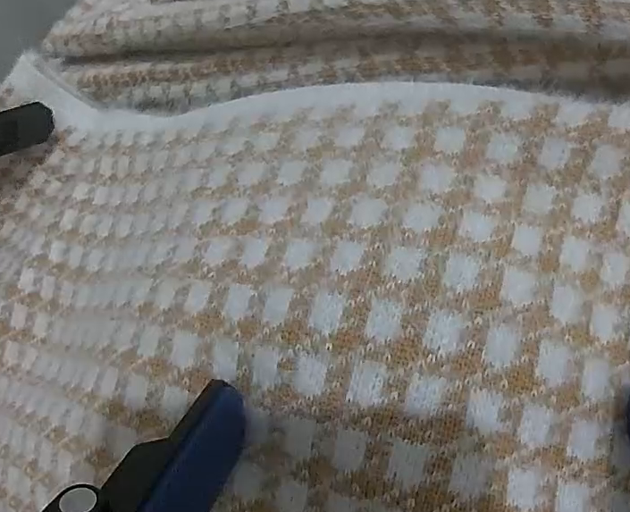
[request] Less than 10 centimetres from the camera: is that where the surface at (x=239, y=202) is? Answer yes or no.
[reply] no
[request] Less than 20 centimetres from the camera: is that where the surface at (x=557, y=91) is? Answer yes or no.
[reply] yes
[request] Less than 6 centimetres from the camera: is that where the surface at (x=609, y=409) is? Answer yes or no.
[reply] no
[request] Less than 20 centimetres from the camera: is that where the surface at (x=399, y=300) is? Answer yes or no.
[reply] yes
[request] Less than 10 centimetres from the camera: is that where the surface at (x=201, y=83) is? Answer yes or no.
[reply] no
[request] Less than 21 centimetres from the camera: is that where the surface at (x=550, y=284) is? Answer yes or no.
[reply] yes
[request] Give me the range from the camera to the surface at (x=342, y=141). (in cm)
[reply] 13.9 centimetres
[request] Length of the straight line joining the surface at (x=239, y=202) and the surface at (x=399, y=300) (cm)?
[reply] 5.4 centimetres
